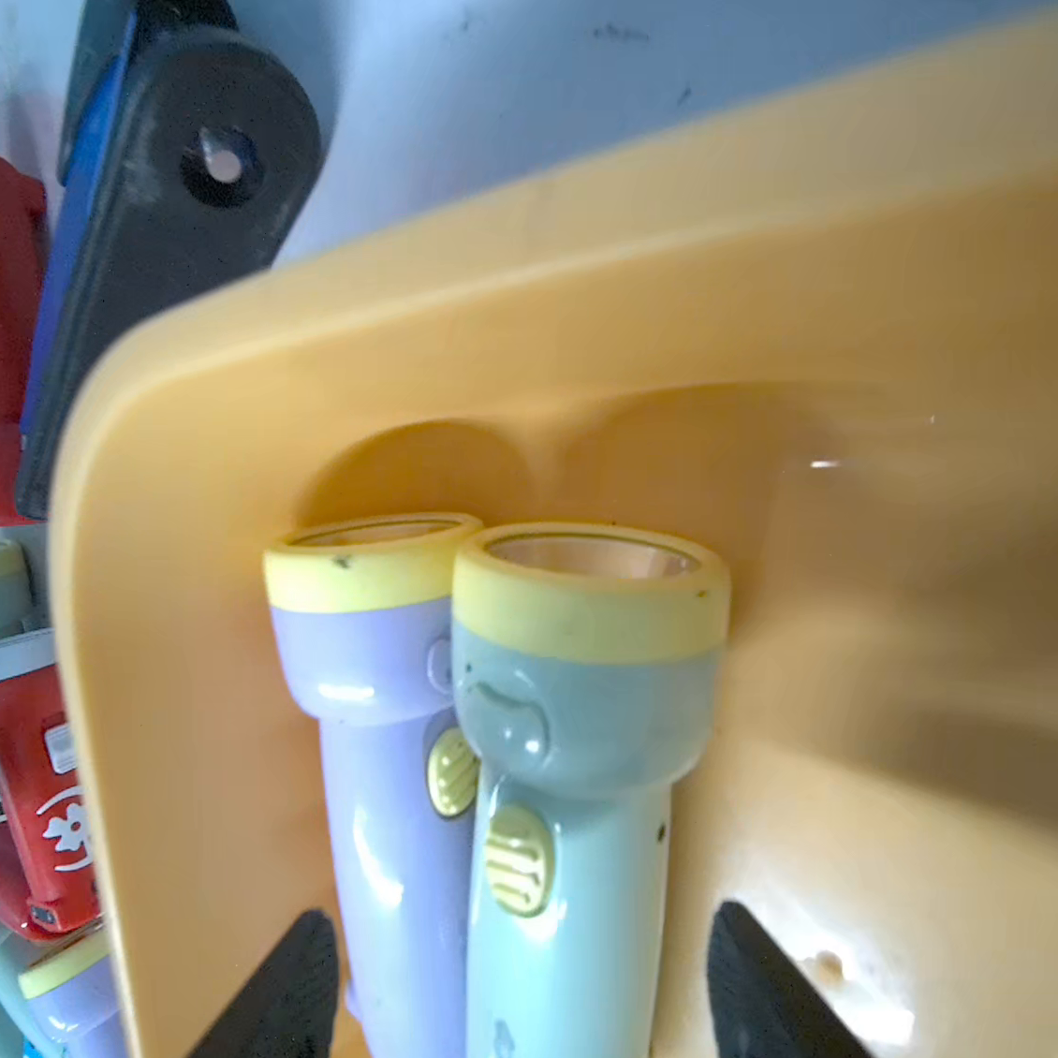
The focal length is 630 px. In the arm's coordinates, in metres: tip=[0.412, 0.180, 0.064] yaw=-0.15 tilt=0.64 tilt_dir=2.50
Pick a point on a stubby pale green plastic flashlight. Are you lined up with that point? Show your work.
Stubby pale green plastic flashlight: pixel (571, 768)
Spot straight below the gripper: (539, 899)
Gap right in the picture ≈ 0.005 m
Gap up in the picture ≈ 0.024 m
Picture right, in the arm's axes = (cos(yaw), sin(yaw)) = (cos(-0.15), sin(-0.15)) = (0.989, -0.149)
Picture up, in the arm's axes = (-sin(yaw), cos(yaw)) = (0.149, 0.989)
Move = gap right × picture right + gap up × picture up = 0.005 × (0.989, -0.149) + 0.024 × (0.149, 0.989) = (0.009, 0.023) m
Target = tip + move = (0.412, 0.180) + (0.009, 0.023) = (0.421, 0.203) m
Length of the move = √(0.009² + 0.023²) = 0.025 m
Lined up (within 0.02 m)? 0.025 ≥ 0.02, so no
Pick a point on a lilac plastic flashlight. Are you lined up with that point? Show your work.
Lilac plastic flashlight: pixel (378, 729)
Spot straight below the gripper: (539, 899)
Gap right in the picture ≈ -0.039 m
Gap up in the picture ≈ 0.016 m
Picture right, in the arm's axes = (cos(yaw), sin(yaw)) = (cos(-0.15), sin(-0.15)) = (0.989, -0.149)
Picture up, in the arm's axes = (-sin(yaw), cos(yaw)) = (0.149, 0.989)
Move = gap right × picture right + gap up × picture up = -0.039 × (0.989, -0.149) + 0.016 × (0.149, 0.989) = (-0.036, 0.022) m
Target = tip + move = (0.412, 0.180) + (-0.036, 0.022) = (0.376, 0.202) m
Length of the move = √((-0.036)² + 0.022²) = 0.042 m
Lined up (within 0.02 m)? 0.042 ≥ 0.02, so no
